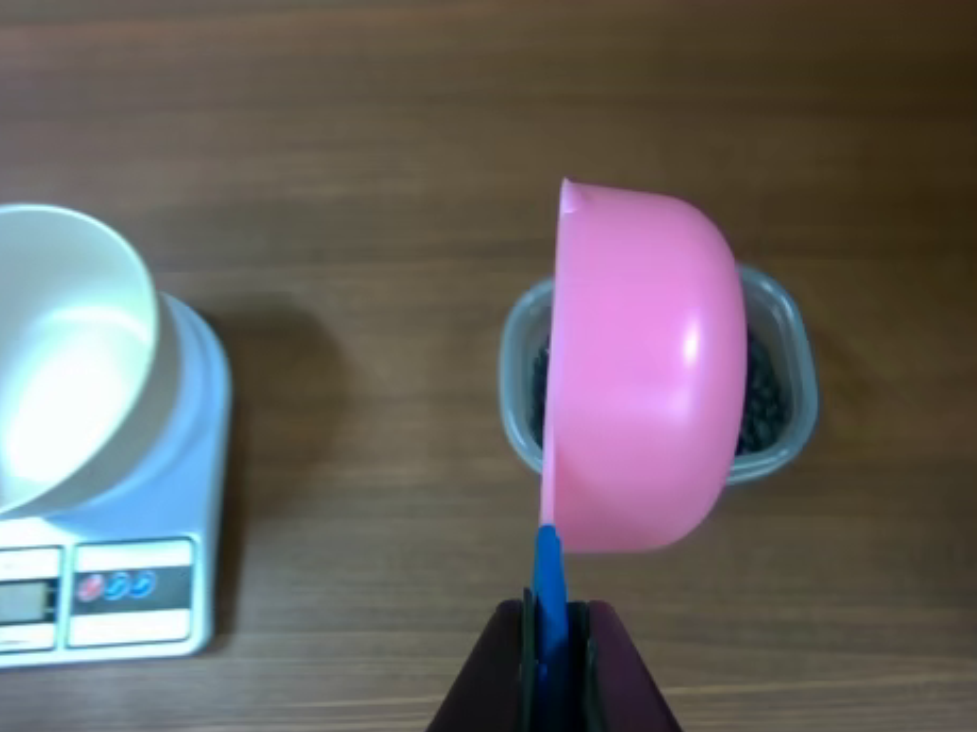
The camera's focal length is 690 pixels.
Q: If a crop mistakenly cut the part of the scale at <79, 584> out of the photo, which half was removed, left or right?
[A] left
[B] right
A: A
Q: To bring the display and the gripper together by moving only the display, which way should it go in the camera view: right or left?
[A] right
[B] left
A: A
